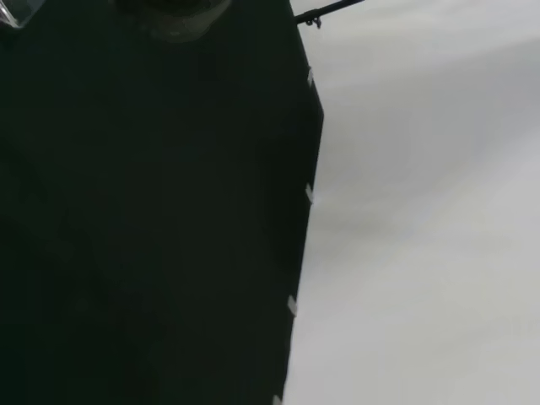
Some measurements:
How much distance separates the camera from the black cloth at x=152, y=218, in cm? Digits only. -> 51.7
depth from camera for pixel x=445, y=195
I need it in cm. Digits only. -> 93.0
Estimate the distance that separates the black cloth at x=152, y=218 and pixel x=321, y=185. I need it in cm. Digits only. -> 58.6
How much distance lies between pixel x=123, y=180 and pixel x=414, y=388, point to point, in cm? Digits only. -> 51.9
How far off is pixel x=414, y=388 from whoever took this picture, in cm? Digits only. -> 74.4
